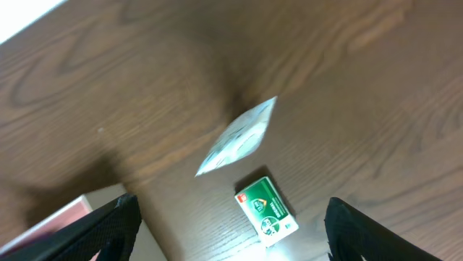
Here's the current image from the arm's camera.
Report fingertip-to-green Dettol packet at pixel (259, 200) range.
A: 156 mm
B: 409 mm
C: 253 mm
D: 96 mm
C
